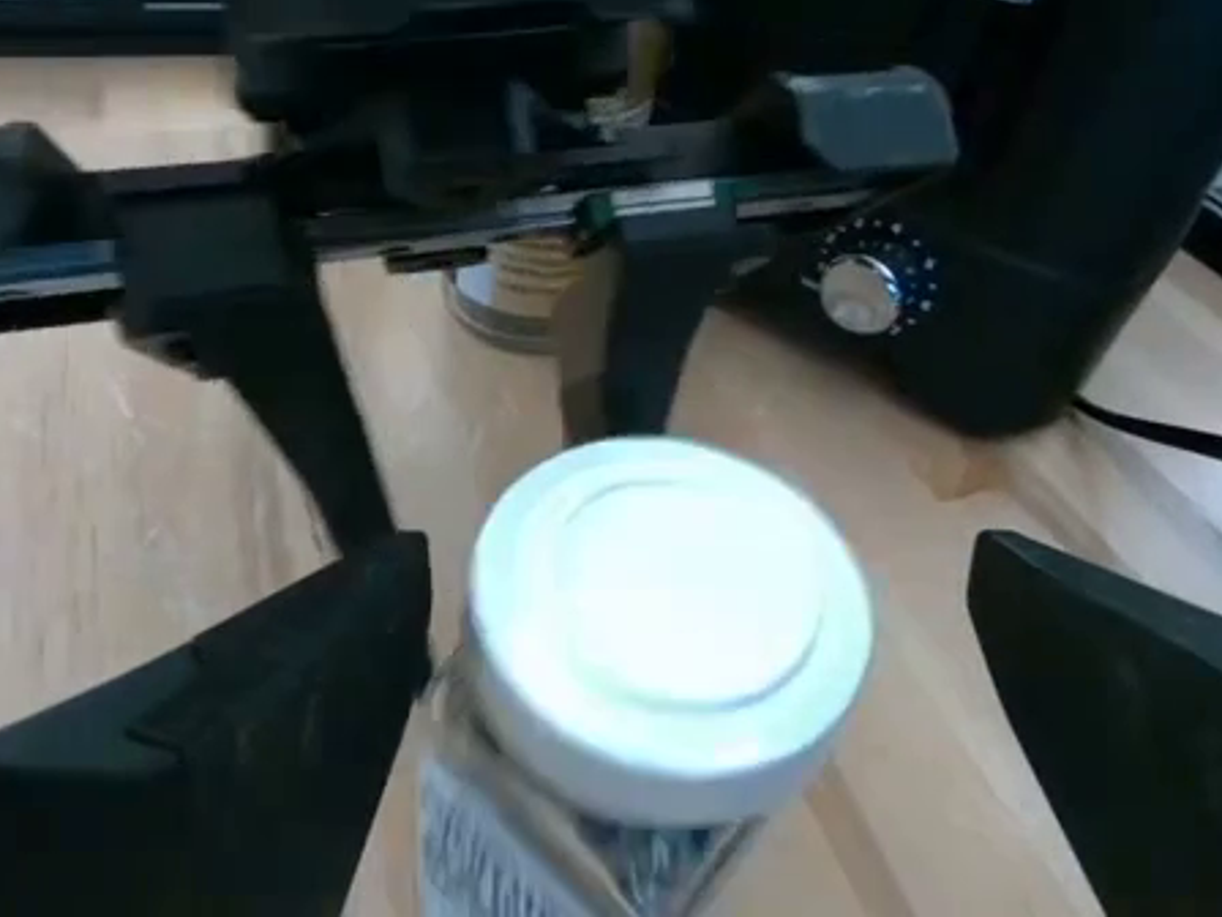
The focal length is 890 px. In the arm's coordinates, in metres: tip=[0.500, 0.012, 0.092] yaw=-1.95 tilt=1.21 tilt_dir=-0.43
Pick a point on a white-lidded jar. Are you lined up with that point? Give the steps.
White-lidded jar: pixel (656, 675)
Where the gripper would land if lowered vertically: (707, 573)
Gap right in the image ~ -0.008 m
Gap up in the image ~ -0.020 m
Image right, in the arm's axes = (cos(yaw), sin(yaw)) = (cos(-1.95), sin(-1.95)) = (-0.370, -0.929)
Image up, in the arm's axes = (-sin(yaw), cos(yaw)) = (0.929, -0.370)
Move = gap right * image right + gap up * image up = -0.008 * (-0.370, -0.929) + (-0.020) * (0.929, -0.370) = (-0.016, 0.015) m
Goal = tip + move = (0.500, 0.012) + (-0.016, 0.015) = (0.484, 0.027) m
Length of the move = sqrt((-0.016)**2 + 0.015**2) = 0.022 m
Lined up (within 0.02 m)? 0.022 >= 0.02, so no
